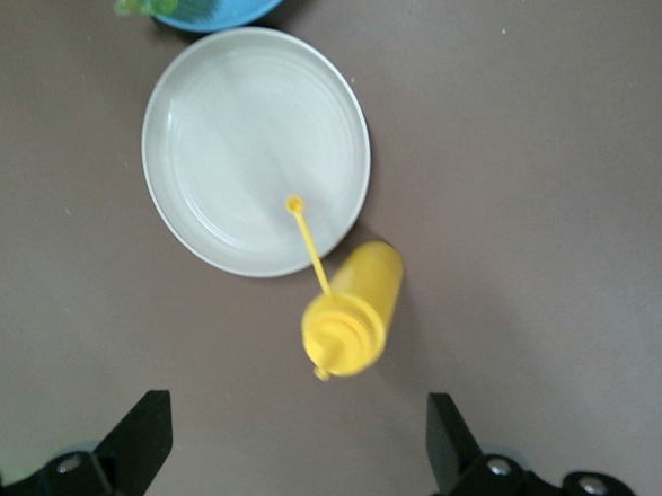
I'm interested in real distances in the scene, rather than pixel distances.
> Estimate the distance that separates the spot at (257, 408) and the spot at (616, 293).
It's about 34.0 cm.
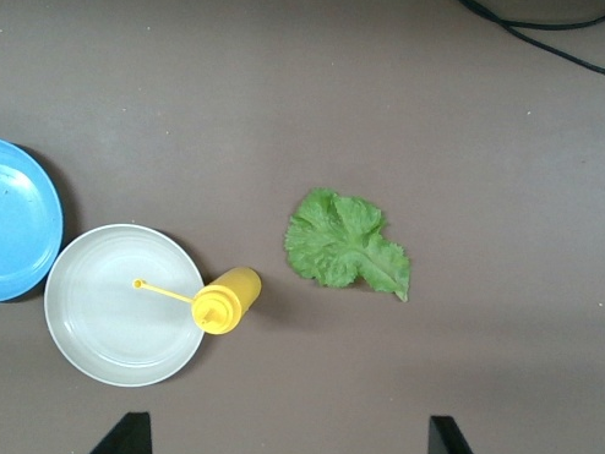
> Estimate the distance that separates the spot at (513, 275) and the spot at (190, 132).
It's about 42.8 cm.
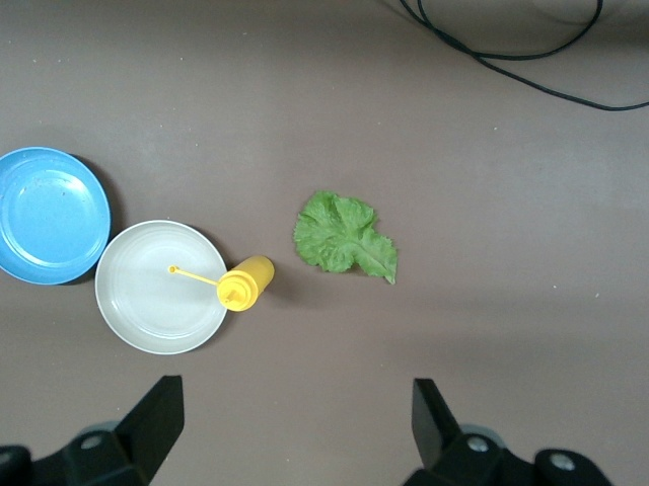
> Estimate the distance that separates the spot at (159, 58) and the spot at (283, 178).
It's about 24.7 cm.
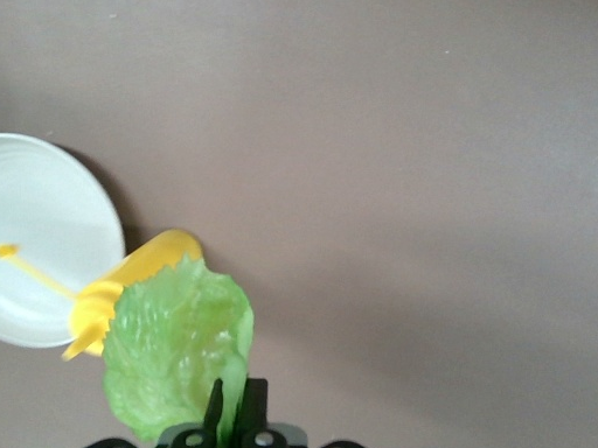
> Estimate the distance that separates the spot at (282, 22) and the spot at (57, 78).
It's about 19.6 cm.
